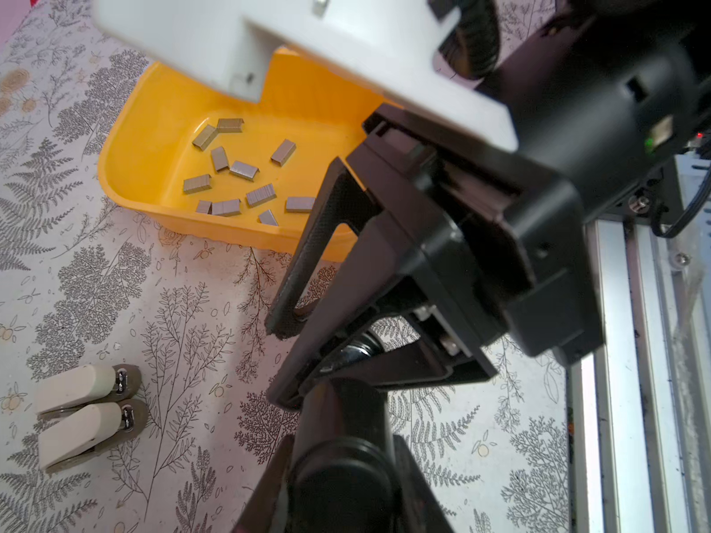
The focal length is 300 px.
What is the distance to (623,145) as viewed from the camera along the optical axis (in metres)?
0.083

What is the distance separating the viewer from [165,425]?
8.86 inches

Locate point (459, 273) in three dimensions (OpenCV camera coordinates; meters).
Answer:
(0.025, 0.002, 0.072)

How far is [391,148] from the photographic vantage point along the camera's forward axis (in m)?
0.103

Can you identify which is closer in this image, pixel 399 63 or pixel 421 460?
pixel 399 63

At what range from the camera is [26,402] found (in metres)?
0.235

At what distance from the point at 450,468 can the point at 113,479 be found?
252mm

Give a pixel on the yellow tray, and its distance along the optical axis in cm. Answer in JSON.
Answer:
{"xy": [138, 138], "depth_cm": 26.6}

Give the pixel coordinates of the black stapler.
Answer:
(359, 350)

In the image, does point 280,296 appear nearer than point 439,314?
No

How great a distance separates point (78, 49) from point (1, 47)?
0.138 m

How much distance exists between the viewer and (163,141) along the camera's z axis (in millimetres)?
293

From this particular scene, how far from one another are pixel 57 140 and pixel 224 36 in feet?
1.425

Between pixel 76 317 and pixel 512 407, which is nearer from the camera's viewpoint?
pixel 512 407

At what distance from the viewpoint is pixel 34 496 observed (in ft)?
0.691

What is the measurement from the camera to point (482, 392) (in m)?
0.226

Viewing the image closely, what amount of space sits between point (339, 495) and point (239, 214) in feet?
0.862

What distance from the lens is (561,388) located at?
0.739 ft

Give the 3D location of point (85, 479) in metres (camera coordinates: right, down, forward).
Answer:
(-0.207, 0.152, 0.214)
